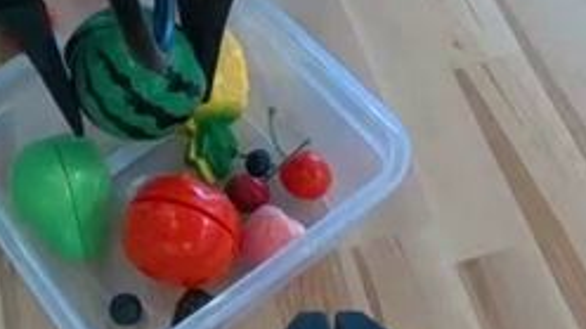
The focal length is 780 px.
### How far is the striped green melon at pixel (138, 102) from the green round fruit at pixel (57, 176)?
roughly 0.063 m

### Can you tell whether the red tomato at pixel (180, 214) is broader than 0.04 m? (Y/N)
Y

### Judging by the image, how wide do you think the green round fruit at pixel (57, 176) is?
roughly 0.048 m

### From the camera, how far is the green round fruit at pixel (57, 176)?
roughly 0.371 m

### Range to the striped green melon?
roughly 0.337 m

